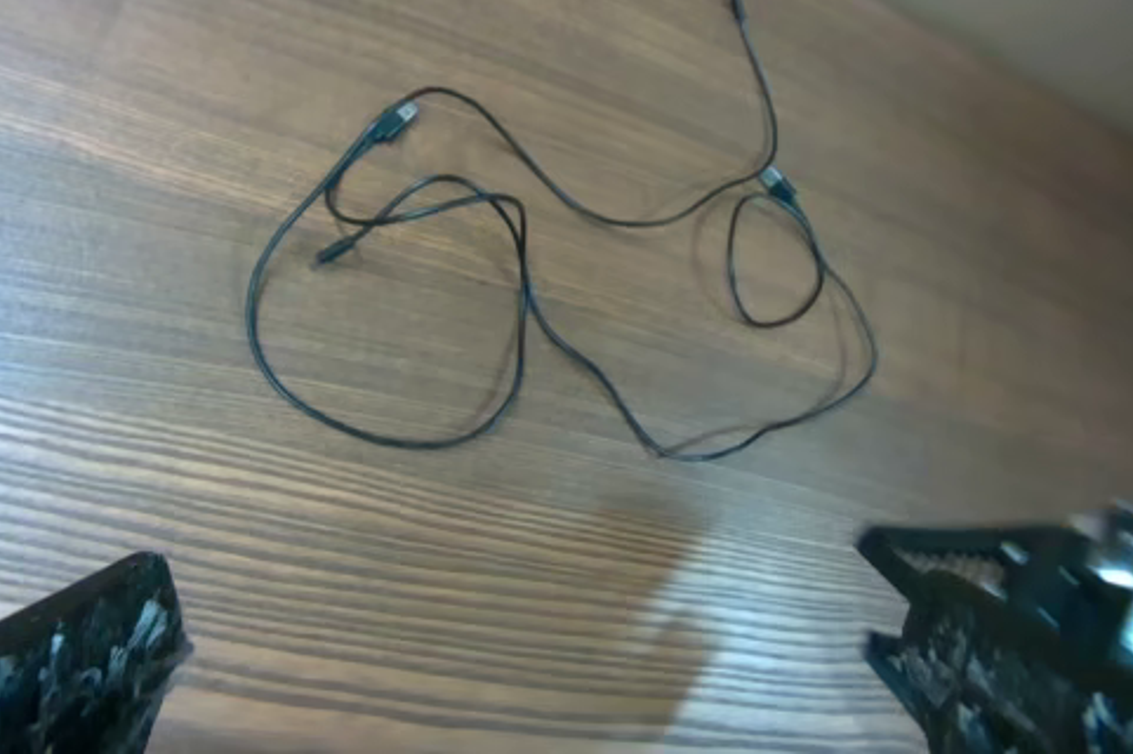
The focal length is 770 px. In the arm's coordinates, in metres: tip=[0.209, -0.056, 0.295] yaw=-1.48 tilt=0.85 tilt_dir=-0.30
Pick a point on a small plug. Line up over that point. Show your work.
Small plug: pixel (396, 118)
Going straight down, the gripper lands at: (284, 580)
Offset right in the picture ≈ 0.034 m
Offset up in the picture ≈ 0.262 m
Picture right, in the arm's axes = (cos(yaw), sin(yaw)) = (cos(-1.48), sin(-1.48)) = (0.091, -0.996)
Picture up, in the arm's axes = (-sin(yaw), cos(yaw)) = (0.996, 0.091)
Move = offset right * picture right + offset up * picture up = 0.034 * (0.091, -0.996) + 0.262 * (0.996, 0.091) = (0.264, -0.010) m
New position = tip + move = (0.209, -0.056) + (0.264, -0.010) = (0.473, -0.066) m
Distance to move = sqrt(0.264^2 + (-0.010)^2) = 0.264 m
Lined up before the move (within 0.02 m)? 0.264 >= 0.02, so no
